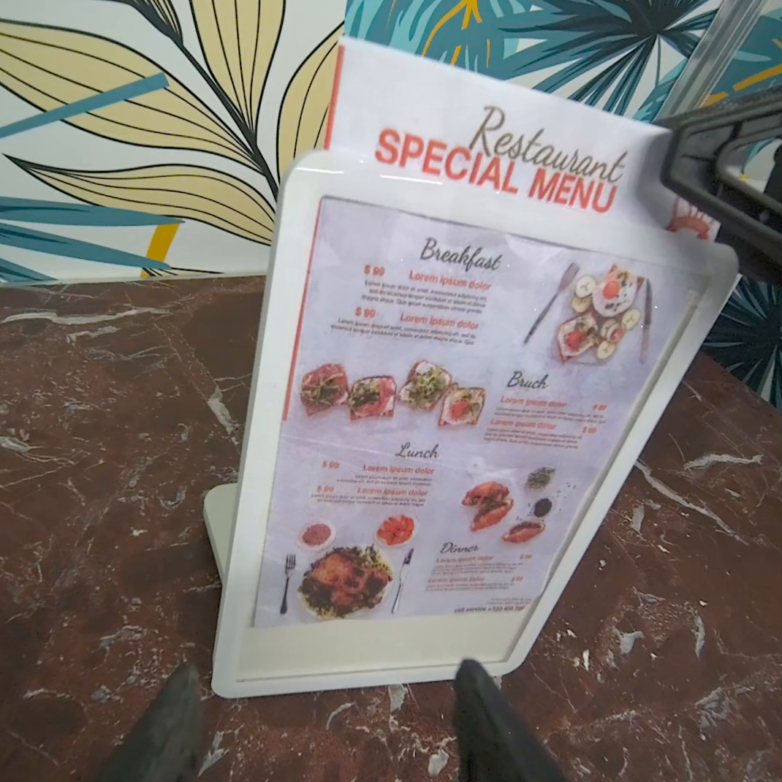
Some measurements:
Along the tool's pointing axis, how far past the tip is the Restaurant menu at (480, 353)? 9.5 cm
Where's the Restaurant menu at (480, 353) relative to the claw, left or right? right
Compute the up-down displacement of the Restaurant menu at (480, 353) from the gripper's pointing axis in the gripper frame. up by 2.6 cm
